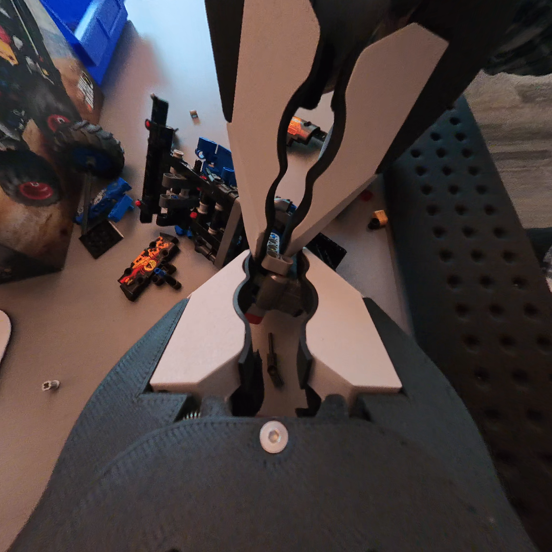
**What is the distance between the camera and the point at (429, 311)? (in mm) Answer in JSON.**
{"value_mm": 172}

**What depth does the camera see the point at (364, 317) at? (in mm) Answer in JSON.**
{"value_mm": 84}

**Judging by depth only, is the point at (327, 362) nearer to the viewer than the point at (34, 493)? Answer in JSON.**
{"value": true}

